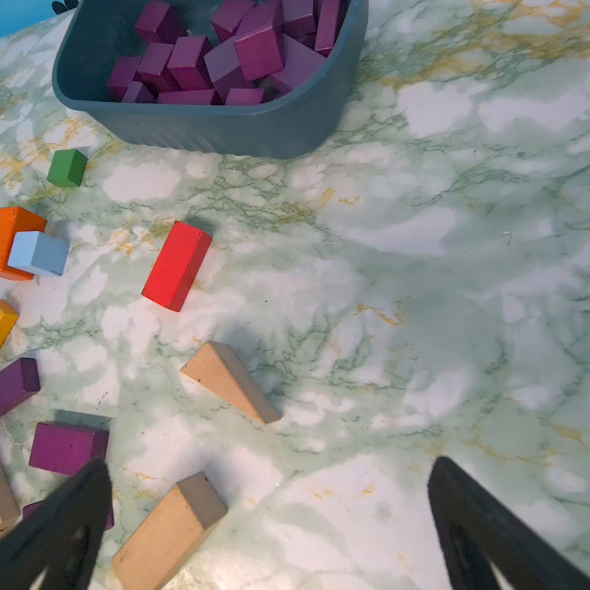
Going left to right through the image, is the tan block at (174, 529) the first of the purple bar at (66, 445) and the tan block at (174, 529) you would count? no
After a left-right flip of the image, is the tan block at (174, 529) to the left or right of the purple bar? left
